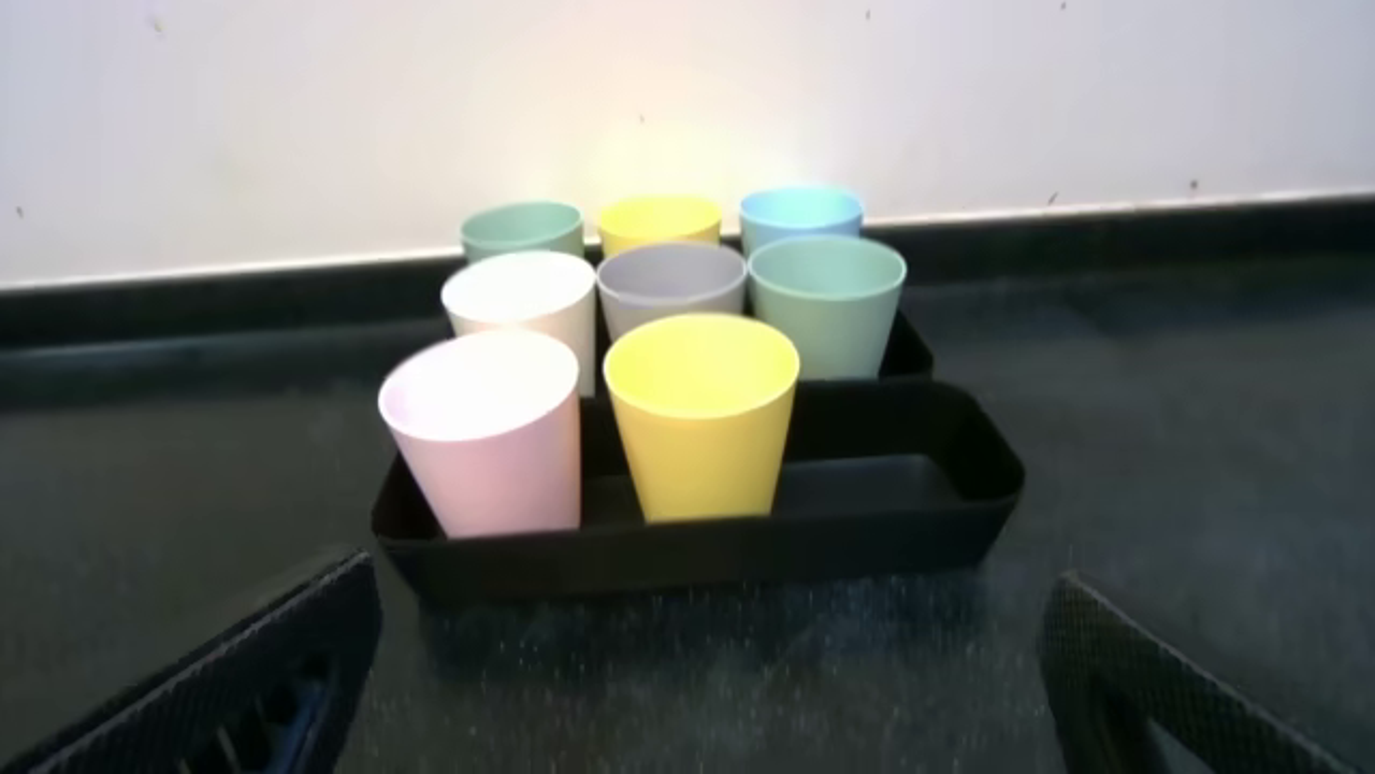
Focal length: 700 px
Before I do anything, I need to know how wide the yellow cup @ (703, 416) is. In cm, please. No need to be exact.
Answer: 7 centimeters
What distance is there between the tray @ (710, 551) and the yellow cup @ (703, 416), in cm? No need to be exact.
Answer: 6 centimeters
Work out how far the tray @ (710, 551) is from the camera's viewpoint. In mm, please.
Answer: 278 millimeters
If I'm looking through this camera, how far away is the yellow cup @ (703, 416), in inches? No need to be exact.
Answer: 10 inches
